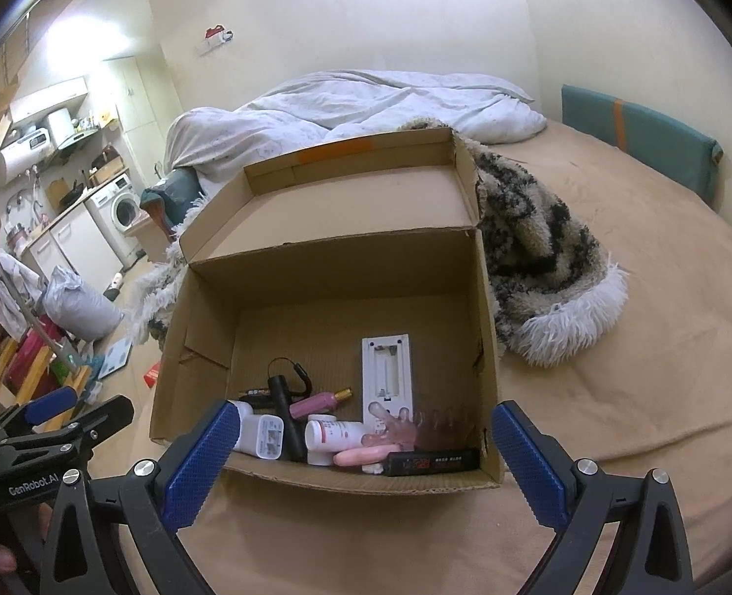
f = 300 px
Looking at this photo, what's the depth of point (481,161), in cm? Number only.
31.5
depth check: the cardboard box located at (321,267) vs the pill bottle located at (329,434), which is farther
cardboard box
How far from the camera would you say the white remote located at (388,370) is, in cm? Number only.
26.5
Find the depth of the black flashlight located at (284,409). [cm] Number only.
26.8
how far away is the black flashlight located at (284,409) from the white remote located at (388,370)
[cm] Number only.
10.6
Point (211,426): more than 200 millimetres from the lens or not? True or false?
False
